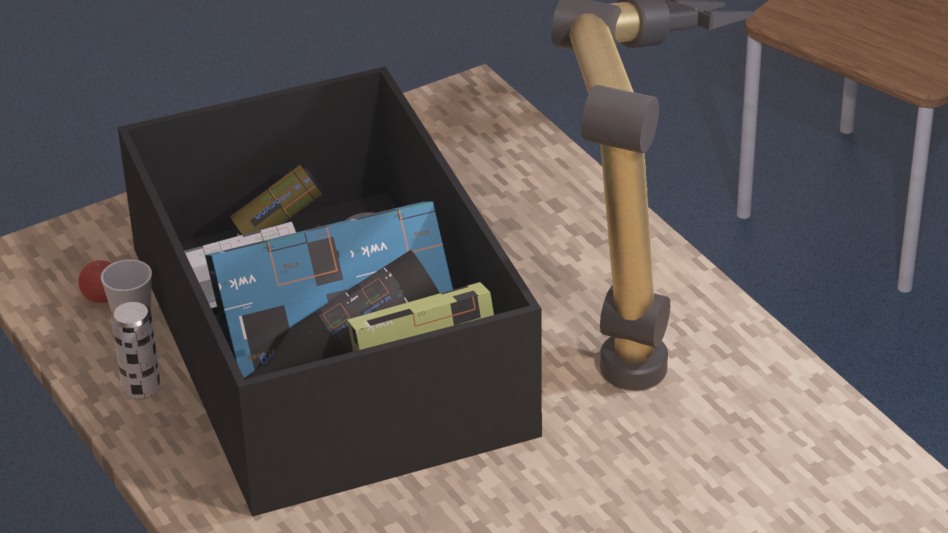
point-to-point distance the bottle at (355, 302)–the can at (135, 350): 31cm
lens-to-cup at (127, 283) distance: 335cm
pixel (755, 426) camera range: 316cm
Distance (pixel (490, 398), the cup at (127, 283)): 60cm
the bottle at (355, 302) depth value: 312cm
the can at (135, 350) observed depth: 316cm
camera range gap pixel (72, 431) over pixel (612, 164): 141cm
